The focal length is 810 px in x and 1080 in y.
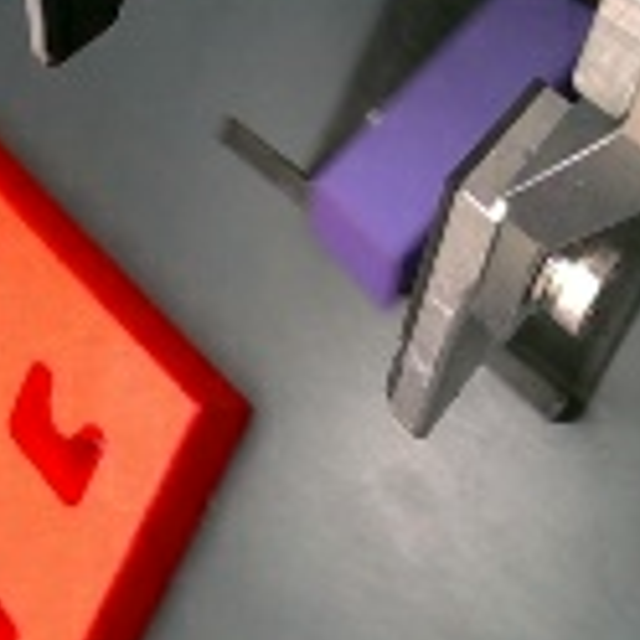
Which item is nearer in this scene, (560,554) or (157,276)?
(560,554)

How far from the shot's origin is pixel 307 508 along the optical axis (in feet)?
1.051

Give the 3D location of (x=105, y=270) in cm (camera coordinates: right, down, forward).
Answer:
(-9.2, -1.6, 33.8)

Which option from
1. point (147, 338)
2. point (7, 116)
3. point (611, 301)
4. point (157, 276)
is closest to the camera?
point (611, 301)

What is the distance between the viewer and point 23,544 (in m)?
0.306

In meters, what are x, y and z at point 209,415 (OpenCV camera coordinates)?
(-0.041, 0.026, 0.294)

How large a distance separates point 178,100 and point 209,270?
0.060 meters

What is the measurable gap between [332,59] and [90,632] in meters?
0.193

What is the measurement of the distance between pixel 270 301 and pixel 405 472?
0.241ft

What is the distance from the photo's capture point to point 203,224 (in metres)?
0.344

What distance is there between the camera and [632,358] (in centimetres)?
28.7

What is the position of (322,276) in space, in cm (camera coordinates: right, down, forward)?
(0.0, -1.3, 32.5)

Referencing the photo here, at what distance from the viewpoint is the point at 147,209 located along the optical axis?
35.4 cm

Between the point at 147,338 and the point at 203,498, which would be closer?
the point at 147,338

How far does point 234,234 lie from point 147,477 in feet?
0.295

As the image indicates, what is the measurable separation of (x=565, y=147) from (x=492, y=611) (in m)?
0.209

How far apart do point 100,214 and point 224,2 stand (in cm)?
9.0

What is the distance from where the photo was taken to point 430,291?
0.420ft

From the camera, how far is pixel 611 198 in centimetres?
10.8

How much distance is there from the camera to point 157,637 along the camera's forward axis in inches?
13.34

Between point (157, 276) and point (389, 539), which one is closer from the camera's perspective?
point (389, 539)

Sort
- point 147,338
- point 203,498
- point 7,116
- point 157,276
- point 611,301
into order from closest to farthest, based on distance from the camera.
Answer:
point 611,301 → point 147,338 → point 203,498 → point 157,276 → point 7,116

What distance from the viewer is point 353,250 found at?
24.1cm
